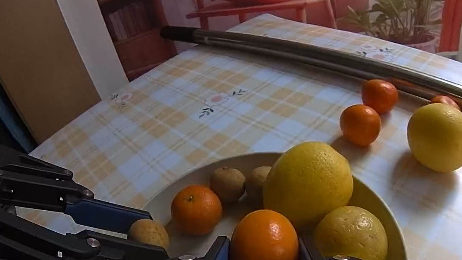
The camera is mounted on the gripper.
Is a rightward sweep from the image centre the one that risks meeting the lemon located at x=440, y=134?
Yes.

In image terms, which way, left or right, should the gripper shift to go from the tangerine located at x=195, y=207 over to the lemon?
Right.

